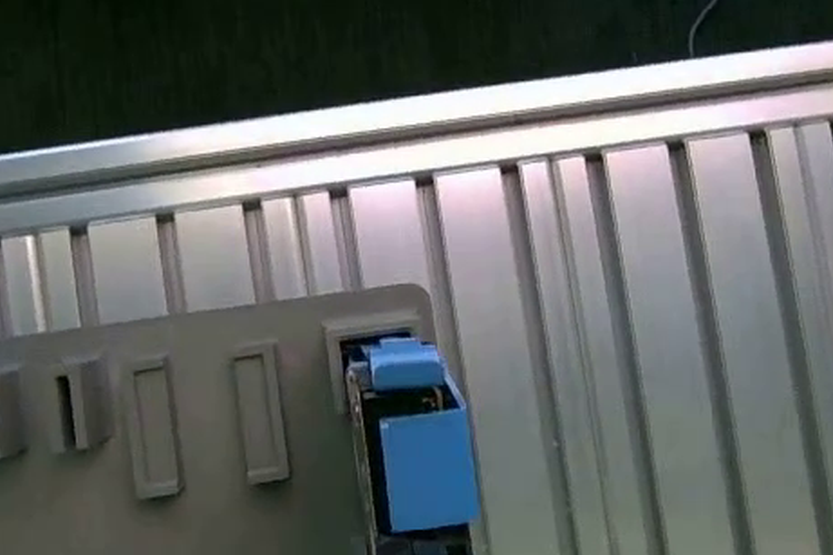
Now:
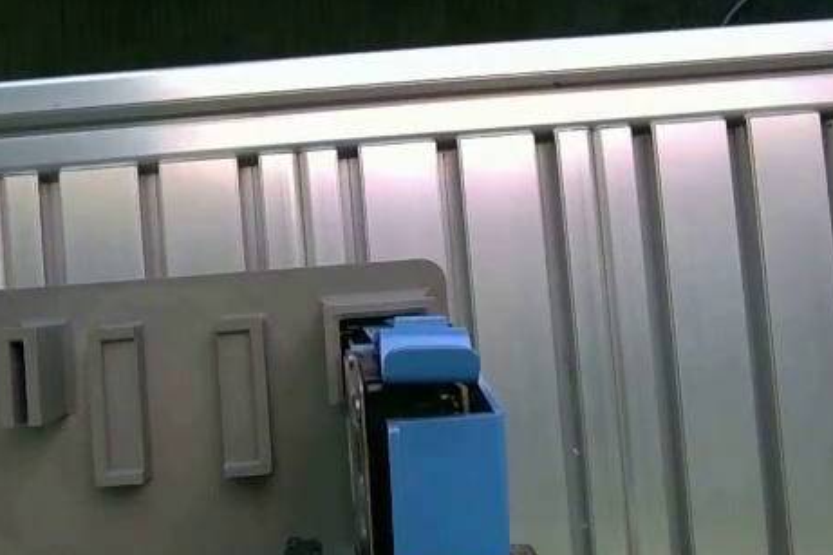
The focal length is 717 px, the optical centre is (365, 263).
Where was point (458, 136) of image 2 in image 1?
[433, 173]
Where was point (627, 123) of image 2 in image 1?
[581, 153]
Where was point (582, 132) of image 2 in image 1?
[542, 163]
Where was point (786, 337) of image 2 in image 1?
[733, 332]
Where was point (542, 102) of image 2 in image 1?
[506, 138]
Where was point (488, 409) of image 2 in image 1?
[456, 406]
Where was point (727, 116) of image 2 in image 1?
[667, 141]
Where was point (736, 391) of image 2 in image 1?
[692, 382]
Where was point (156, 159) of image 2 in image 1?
[171, 210]
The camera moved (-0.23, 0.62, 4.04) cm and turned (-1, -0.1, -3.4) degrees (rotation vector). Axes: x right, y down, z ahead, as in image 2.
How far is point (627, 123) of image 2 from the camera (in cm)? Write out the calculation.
Same point in image 1: (581, 153)
Lens distortion: small
Without the rotation = (581, 153) rotated by (1, 0.1, 3.4) degrees = (589, 153)
Shift in x = 589 - 627 = -38 px
Pixels from centre = 589 - 365 = 224 px
Depth = (focal length · move right - pixels from centre · move ahead) / shift = (717 · (-0.23) - 224 · 4.04) / (-38) = (-164.91 - 904.96) / (-38) = -1069.87 / (-38) = 28.2 cm
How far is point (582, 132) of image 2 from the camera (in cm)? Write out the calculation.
Same point in image 1: (542, 163)
Lens distortion: small
Without the rotation = (542, 163) rotated by (1, 0.1, 3.4) degrees = (550, 161)
Shift in x = 550 - 582 = -32 px
Pixels from centre = 550 - 365 = 185 px
Depth = (focal length · move right - pixels from centre · move ahead) / shift = (717 · (-0.23) - 185 · 4.04) / (-32) = (-164.91 - 747.4) / (-32) = -912.31 / (-32) = 28.5 cm
